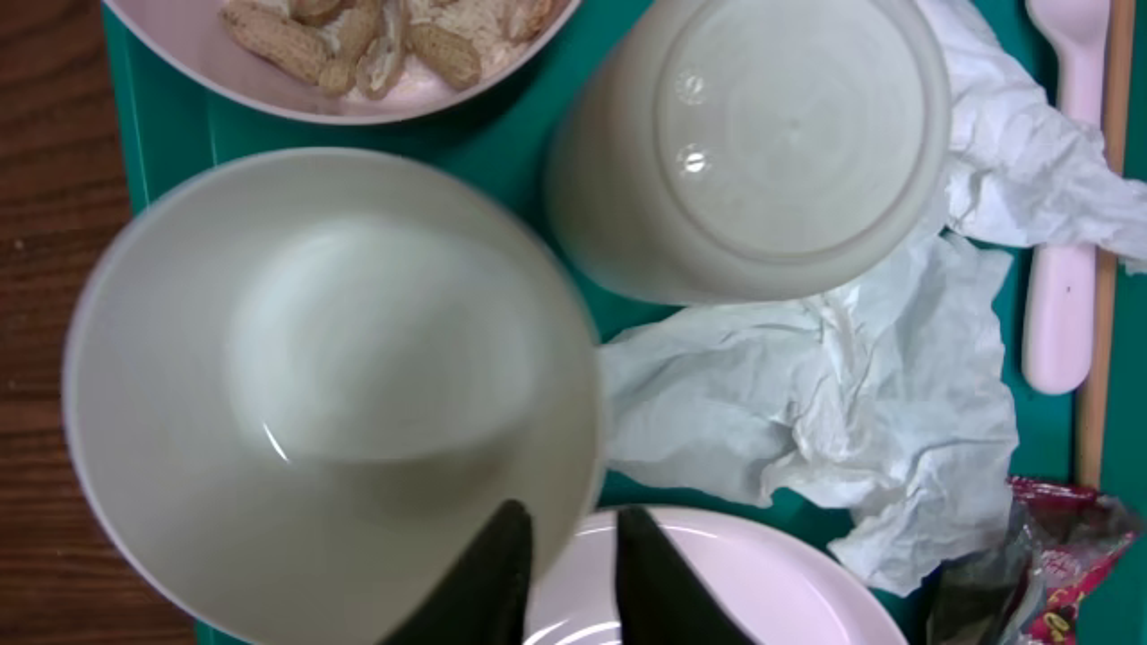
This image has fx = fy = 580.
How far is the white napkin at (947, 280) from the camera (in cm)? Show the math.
Physical size ≈ 14.0 cm
Opposite edges: (748, 501), (1085, 129)
Size in pixels = √((1085 - 748)² + (501 - 129)²) = 502 px
Distance = focal length × physical size / size in pixels = 580 × 14.0 / 502 = 16.2 cm
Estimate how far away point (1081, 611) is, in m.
0.202
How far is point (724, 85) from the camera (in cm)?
9.0
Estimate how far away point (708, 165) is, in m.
0.092
